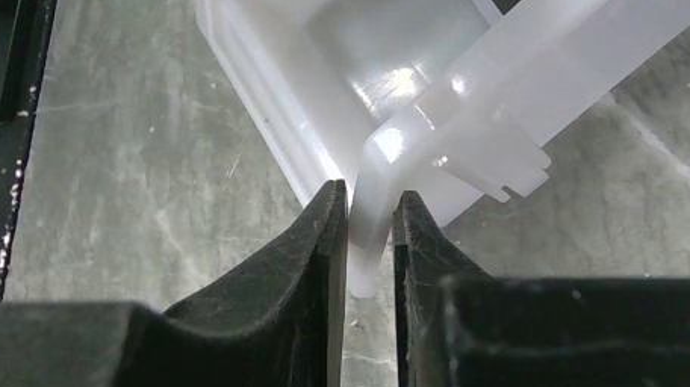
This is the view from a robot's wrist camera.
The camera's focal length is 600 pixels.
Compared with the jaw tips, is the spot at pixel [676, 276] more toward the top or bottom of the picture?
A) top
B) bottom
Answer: B
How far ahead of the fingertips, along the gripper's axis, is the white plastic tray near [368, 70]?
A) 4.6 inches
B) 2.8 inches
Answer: B
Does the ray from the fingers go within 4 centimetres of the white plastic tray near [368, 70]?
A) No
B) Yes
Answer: B
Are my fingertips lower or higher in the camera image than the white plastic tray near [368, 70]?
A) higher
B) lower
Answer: B
